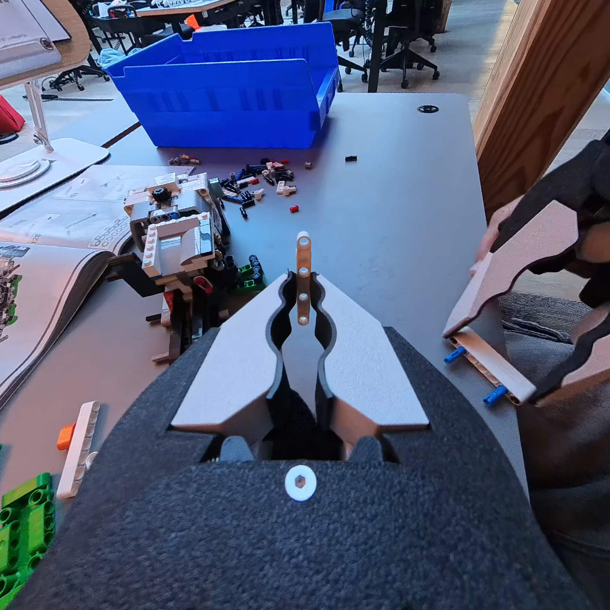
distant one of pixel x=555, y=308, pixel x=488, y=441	pixel x=555, y=308
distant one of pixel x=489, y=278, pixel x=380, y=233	pixel x=380, y=233
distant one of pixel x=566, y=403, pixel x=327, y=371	pixel x=566, y=403
